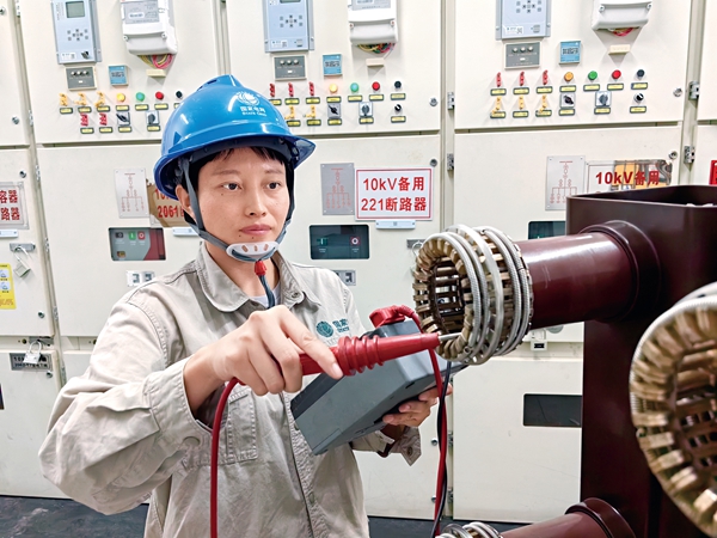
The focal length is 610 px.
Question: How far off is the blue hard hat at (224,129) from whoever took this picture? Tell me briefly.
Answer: That's 98.7 cm.

